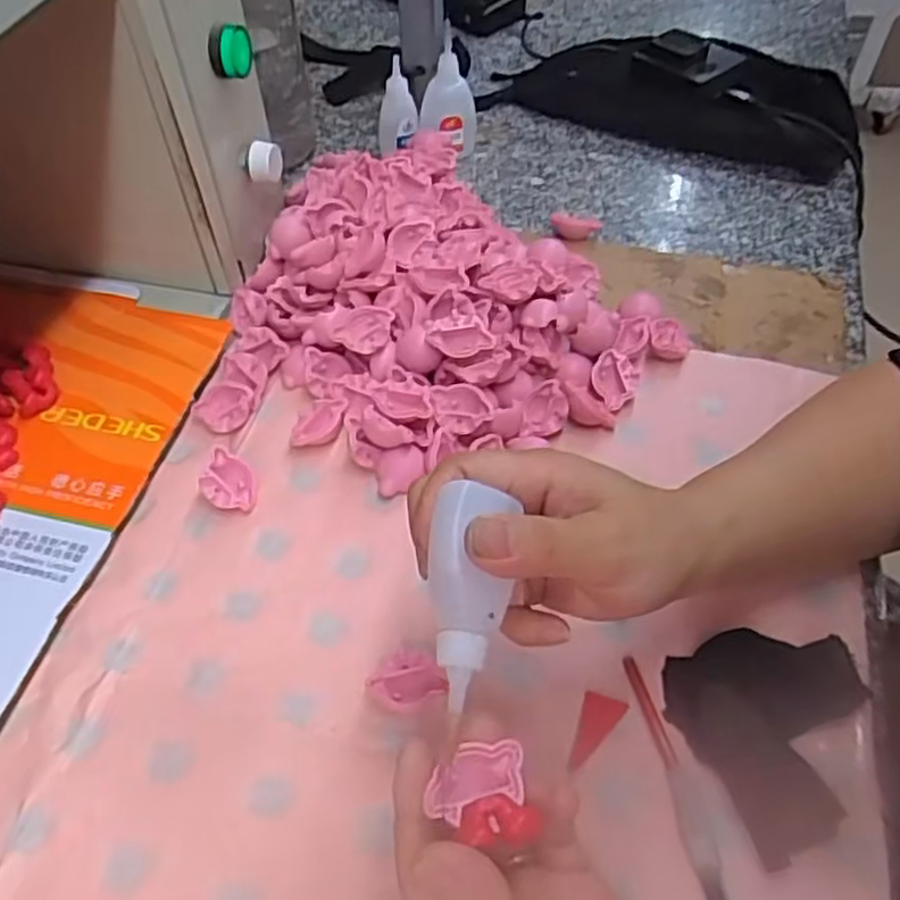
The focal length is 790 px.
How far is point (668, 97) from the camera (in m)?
0.665
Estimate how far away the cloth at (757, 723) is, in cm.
34.7
